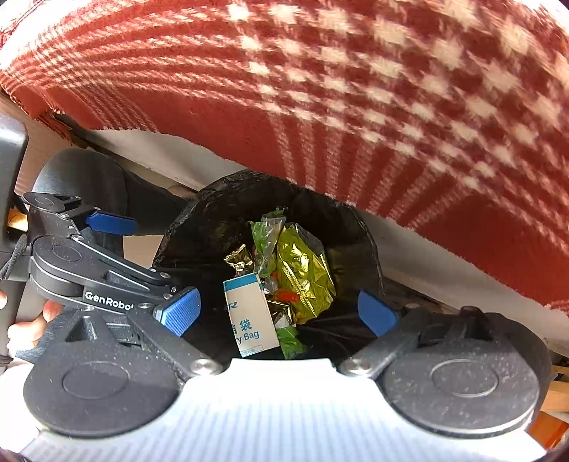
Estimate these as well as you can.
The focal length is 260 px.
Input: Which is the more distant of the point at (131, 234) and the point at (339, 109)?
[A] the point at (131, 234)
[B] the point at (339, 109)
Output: [A] the point at (131, 234)
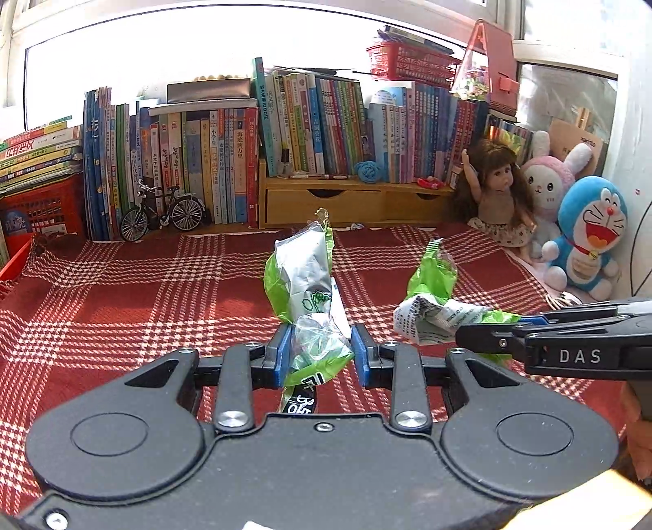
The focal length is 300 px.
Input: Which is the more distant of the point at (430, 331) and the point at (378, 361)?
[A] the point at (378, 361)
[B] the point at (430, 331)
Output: [B] the point at (430, 331)
